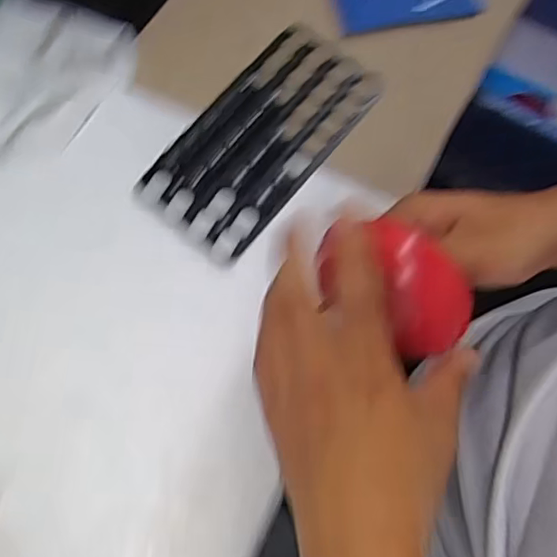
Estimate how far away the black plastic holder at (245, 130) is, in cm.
46.0
